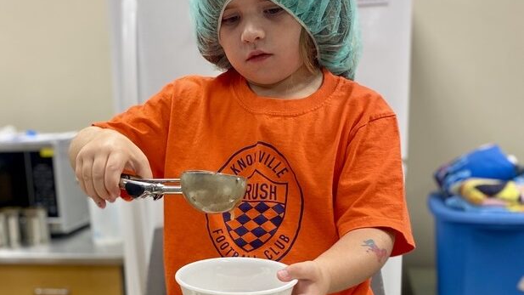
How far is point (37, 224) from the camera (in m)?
2.22
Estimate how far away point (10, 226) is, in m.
2.22
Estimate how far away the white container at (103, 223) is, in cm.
218.8
